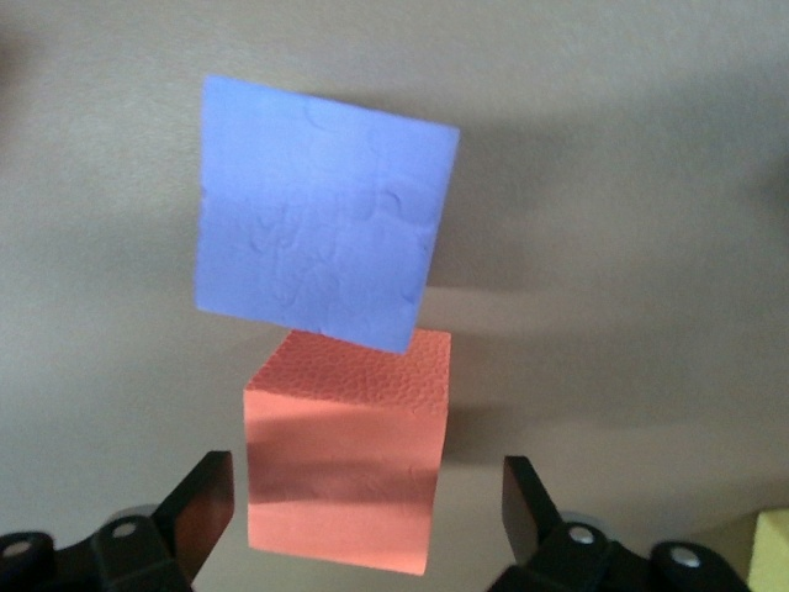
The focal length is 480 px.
Q: Does nudging the yellow block at pixel (766, 539) on its right side, as the camera sees it, move it closer or farther, relative to the orange block at pixel (347, 418)?
A: closer
Q: If each object's y is its pixel distance from the top edge of the image, which is farther from zero, the orange block at pixel (347, 418) or the yellow block at pixel (766, 539)?
A: the yellow block
Q: Counting items across the picture from one side, which side, right or left, should you count from for the yellow block at pixel (766, 539) to be counted after the orange block at pixel (347, 418)?
A: left
